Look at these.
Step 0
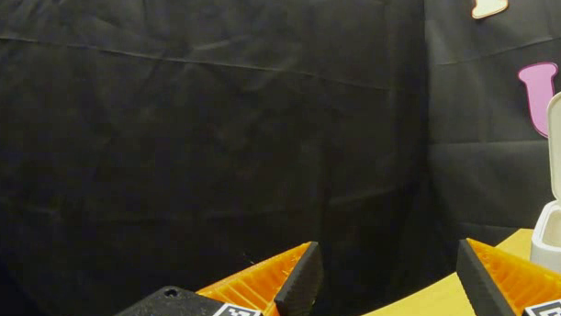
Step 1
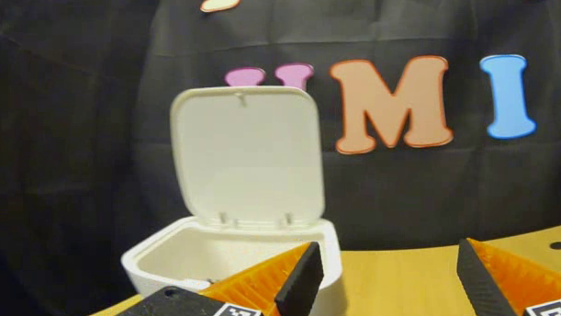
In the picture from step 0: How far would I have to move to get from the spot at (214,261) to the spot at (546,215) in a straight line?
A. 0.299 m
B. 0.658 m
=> B.
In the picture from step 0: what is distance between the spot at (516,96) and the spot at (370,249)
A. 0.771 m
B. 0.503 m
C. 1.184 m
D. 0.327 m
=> A.
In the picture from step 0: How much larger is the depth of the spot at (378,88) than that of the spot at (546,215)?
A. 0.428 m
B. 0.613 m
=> B.
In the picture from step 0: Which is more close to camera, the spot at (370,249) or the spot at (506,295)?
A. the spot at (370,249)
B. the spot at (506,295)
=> B.
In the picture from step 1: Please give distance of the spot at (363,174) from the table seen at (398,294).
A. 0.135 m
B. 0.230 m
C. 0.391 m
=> C.
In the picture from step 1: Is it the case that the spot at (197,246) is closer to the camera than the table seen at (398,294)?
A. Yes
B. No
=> A.
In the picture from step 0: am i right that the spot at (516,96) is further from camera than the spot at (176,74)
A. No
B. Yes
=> B.
